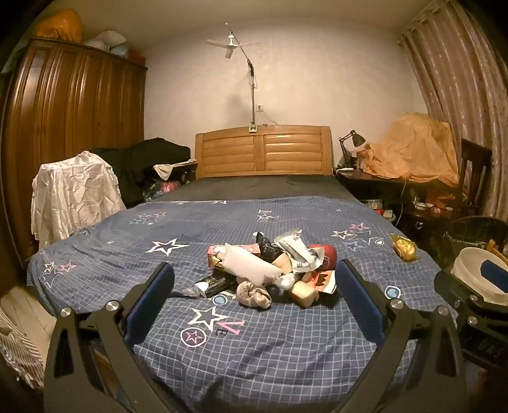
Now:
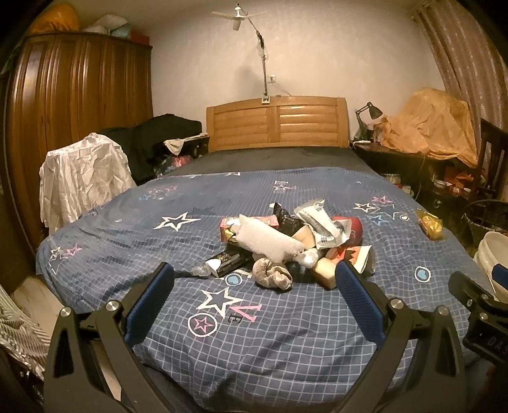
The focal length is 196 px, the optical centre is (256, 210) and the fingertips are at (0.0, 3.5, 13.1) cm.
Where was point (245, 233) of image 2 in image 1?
[230, 259]
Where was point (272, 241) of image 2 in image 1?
[254, 267]
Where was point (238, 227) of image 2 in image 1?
[224, 254]
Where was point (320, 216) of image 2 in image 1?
[296, 245]
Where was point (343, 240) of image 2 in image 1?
[317, 266]
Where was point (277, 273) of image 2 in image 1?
[257, 294]
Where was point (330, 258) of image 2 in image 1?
[305, 281]
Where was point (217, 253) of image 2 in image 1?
[205, 277]
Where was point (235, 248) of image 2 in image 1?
[221, 273]
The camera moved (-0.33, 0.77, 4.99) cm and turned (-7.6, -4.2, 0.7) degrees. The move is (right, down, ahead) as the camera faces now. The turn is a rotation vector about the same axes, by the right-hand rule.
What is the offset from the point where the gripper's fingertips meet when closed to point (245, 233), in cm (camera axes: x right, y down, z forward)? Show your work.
Same point in image 1: (230, 259)
Lens distortion: small
Without the rotation = (230, 259) rotated by (7.6, 4.2, -0.7) degrees = (245, 232)
Disparity in y = 232 − 233 = -1 px, too small to triangulate
Estimated depth ≈ 32.8 cm
Right of the camera = (x − centre x) × depth ÷ focal length = (245 − 256) × 32.8 ÷ 196 = -1.8 cm
Down from the camera = (y − centre y) × depth ÷ focal length = (233 − 210) × 32.8 ÷ 196 = 3.8 cm
From the fingertips = (right, down, depth) − fingertips = (-1.8, 3.8, 32.8) − (0.0, 3.5, 13.1) = (-1.8, 0.3, 19.7) cm
Between the fingers? no
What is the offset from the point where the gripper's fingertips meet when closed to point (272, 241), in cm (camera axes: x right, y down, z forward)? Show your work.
Same point in image 1: (254, 267)
Lens distortion: small
Without the rotation = (254, 267) rotated by (7.6, 4.2, -0.7) degrees = (269, 240)
Disparity in x = 269 − 272 = -3 px, too small to triangulate
Estimated depth ≈ 30.8 cm
Right of the camera ≈ 2.6 cm
Down from the camera ≈ 5.0 cm
From the fingertips = (right, down, depth) − fingertips = (2.6, 5.0, 30.8) − (0.0, 3.5, 13.1) = (2.6, 1.5, 17.7) cm
Between the fingers? no
